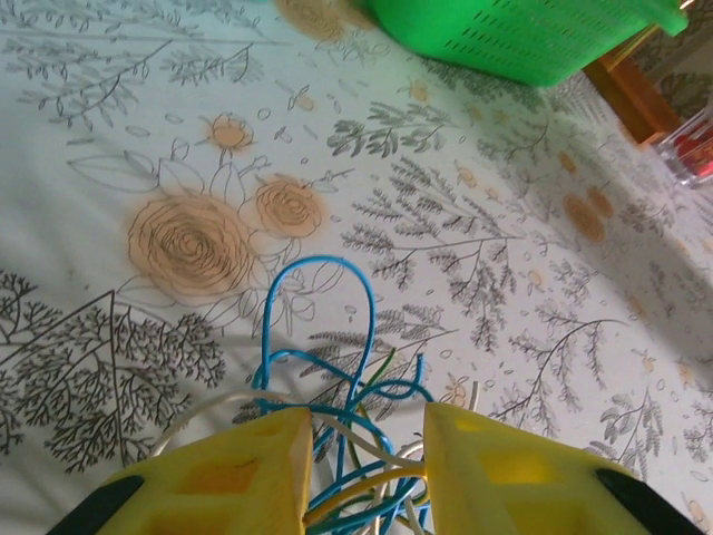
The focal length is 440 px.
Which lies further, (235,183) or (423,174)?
(423,174)

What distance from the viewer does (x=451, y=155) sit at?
248mm

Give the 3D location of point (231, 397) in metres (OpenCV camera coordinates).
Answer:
(-0.037, 0.037, 0.125)

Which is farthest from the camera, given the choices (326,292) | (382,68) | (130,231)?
(382,68)

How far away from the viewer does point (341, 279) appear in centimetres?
16.6

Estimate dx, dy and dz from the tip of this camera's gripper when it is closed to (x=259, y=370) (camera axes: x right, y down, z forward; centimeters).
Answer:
(-3.3, -0.3, 3.9)

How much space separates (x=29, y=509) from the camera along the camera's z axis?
0.306ft

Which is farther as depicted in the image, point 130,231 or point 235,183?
point 235,183

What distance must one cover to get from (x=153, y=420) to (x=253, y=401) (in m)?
0.027

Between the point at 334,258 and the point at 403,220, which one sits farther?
the point at 403,220

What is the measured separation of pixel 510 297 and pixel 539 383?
0.141 feet

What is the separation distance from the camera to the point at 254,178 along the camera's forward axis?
0.168m

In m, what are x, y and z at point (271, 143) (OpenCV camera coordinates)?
(-0.037, -0.052, 0.181)

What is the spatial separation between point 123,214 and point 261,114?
0.256 feet

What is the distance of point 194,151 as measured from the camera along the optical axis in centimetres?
16.0

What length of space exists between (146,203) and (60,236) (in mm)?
27

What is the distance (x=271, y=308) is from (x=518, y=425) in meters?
0.112

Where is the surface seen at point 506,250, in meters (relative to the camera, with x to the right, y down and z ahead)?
(0.078, -0.010, 0.230)

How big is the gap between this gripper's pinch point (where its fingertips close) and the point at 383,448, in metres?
0.037

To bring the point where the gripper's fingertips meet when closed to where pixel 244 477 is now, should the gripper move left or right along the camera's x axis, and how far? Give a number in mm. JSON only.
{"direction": "left", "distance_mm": 21}

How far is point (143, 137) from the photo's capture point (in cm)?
15.2

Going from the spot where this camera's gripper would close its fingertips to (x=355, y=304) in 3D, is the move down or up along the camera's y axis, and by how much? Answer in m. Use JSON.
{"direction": "up", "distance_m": 0.021}

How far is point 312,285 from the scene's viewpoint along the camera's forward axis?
0.518ft

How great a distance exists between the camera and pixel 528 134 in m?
0.316

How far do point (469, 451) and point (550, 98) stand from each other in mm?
383

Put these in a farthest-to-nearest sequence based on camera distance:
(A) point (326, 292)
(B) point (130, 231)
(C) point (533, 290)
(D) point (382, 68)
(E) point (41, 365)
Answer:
(D) point (382, 68) → (C) point (533, 290) → (A) point (326, 292) → (B) point (130, 231) → (E) point (41, 365)

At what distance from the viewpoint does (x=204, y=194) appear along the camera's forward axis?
0.502ft
